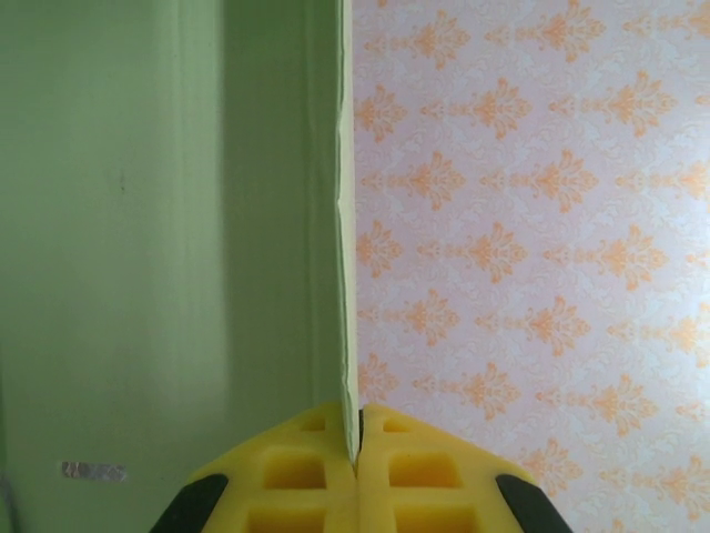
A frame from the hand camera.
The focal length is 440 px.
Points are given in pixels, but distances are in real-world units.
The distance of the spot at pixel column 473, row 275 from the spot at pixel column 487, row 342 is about 7.0 cm.
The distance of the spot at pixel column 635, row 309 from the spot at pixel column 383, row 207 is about 26.4 cm.
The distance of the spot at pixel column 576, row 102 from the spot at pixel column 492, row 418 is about 32.4 cm.
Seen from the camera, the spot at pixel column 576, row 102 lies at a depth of 41.4 cm.
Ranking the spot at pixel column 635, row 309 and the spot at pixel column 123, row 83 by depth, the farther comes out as the spot at pixel column 635, row 309.
